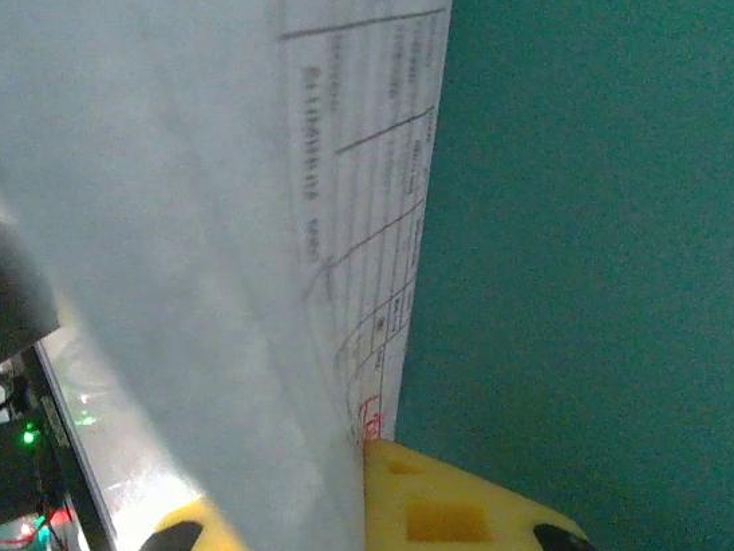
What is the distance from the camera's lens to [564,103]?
77 mm

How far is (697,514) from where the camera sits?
0.069m

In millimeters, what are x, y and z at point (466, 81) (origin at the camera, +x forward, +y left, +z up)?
(88, -17, 33)

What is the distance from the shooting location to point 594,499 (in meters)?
0.080

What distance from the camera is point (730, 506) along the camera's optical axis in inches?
2.61

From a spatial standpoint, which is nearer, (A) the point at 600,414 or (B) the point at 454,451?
(A) the point at 600,414

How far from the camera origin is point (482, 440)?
0.307 ft

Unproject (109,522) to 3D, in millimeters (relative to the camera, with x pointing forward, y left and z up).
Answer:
(280, 139, -133)

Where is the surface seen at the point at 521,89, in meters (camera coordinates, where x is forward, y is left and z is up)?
(0.081, -0.024, 0.029)

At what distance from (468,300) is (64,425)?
333mm

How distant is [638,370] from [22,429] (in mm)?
367

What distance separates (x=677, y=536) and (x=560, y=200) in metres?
0.049

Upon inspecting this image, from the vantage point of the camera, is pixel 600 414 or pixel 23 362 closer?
pixel 600 414

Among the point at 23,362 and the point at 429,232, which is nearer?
the point at 429,232

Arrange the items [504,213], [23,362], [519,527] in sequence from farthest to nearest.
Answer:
[23,362] → [504,213] → [519,527]

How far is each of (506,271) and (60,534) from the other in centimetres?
36.2

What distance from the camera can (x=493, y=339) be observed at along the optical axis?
9.0 cm

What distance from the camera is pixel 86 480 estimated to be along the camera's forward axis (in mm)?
308

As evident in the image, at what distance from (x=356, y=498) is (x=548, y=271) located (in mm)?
43

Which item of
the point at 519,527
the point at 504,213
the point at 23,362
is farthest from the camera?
the point at 23,362

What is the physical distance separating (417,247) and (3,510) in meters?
0.339

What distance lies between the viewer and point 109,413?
0.260m

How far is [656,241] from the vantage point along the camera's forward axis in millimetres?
69
